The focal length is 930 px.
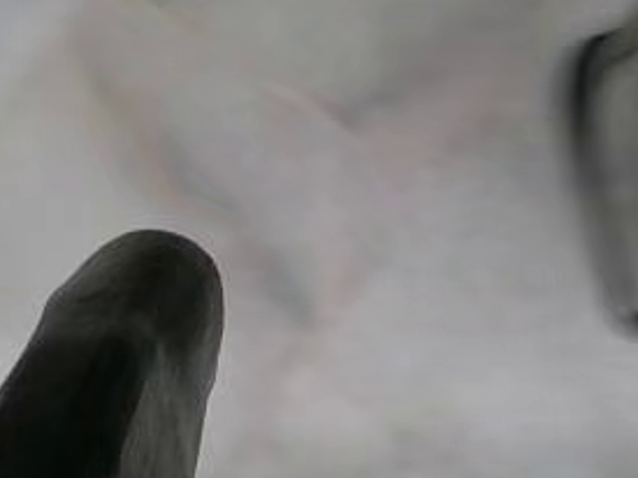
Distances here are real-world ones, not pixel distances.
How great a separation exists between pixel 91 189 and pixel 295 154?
138 mm

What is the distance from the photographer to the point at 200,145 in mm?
601

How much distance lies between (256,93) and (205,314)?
499 mm

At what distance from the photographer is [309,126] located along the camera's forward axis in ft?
1.921

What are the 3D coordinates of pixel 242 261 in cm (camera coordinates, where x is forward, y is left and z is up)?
(62.1, 4.9, -1.5)

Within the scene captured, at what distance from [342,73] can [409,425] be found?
0.785 feet

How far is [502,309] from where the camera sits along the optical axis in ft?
1.951

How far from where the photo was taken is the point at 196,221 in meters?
0.616

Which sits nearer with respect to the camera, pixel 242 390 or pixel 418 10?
pixel 418 10

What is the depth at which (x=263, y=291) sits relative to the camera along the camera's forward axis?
0.621 metres

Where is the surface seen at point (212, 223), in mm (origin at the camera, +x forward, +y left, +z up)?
(617, 68, 9)

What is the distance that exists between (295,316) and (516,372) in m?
0.149

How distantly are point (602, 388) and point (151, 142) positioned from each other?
331mm

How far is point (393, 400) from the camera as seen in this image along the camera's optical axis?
0.628 metres

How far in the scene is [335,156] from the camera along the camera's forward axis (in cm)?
58.7

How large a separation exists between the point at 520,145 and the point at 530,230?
5.4 centimetres

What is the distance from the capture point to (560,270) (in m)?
0.582

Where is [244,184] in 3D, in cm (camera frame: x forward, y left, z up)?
(60.2, 4.6, 3.4)

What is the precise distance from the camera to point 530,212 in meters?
0.578
